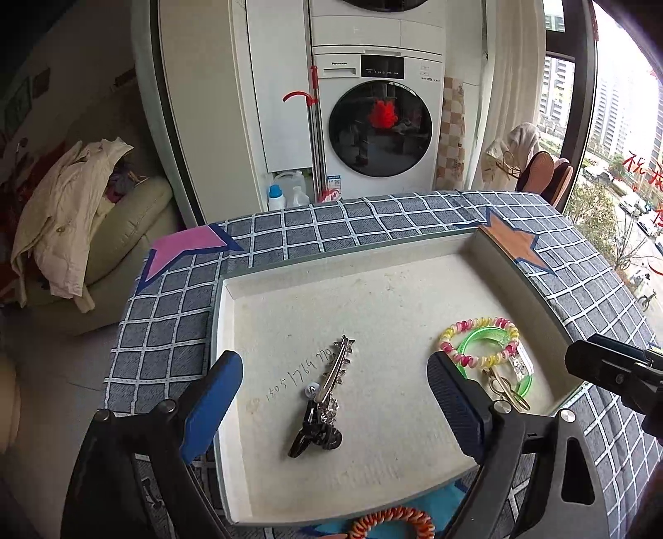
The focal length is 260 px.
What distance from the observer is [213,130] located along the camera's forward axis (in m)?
0.70

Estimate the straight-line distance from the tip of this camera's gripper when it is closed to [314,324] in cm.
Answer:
9.7

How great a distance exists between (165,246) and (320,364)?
1.022 ft

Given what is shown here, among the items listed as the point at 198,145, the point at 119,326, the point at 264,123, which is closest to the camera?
the point at 119,326

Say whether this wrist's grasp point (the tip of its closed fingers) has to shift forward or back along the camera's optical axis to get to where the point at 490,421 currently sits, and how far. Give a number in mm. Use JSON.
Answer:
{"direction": "back", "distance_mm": 68}

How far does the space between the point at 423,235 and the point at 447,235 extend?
33 mm

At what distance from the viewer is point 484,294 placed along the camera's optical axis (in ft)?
0.78

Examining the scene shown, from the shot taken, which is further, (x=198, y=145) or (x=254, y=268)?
(x=198, y=145)

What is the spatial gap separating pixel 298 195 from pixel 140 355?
1.03m

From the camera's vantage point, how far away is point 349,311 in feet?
0.77

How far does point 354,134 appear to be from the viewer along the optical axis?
1.02 meters

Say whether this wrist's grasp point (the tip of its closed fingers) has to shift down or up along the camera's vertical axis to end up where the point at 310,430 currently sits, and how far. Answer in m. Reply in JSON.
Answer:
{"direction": "down", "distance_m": 0.060}

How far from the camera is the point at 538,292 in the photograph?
0.19 m

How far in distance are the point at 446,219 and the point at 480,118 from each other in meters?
1.35

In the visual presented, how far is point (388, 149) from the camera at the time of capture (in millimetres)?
1079

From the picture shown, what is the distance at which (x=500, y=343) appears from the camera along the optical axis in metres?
0.19

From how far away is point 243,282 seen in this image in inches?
9.38

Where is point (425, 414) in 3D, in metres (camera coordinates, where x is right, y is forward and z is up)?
(0.067, 0.162, -0.096)

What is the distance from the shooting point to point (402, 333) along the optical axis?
0.700 ft

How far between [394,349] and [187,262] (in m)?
0.28

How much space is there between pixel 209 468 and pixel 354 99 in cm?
122.0

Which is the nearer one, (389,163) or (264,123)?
(264,123)

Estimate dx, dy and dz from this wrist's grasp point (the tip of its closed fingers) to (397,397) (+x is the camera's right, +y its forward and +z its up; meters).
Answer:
(0.047, 0.044, -0.050)

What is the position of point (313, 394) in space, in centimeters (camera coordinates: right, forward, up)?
(-1.6, 17.5, -8.1)

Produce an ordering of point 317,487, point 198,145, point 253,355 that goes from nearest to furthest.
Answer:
1. point 317,487
2. point 253,355
3. point 198,145

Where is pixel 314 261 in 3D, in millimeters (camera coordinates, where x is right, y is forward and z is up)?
(-19, 243, 22)

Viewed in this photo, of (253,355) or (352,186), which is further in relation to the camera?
(352,186)
